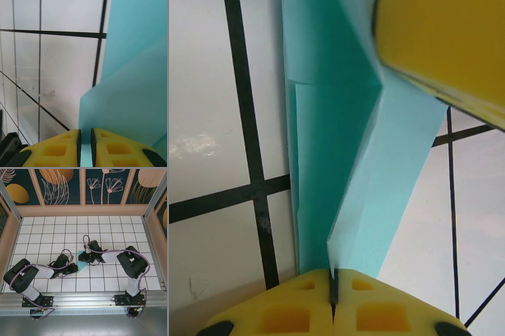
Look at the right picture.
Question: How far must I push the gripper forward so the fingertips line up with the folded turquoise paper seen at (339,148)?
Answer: 1.9 centimetres

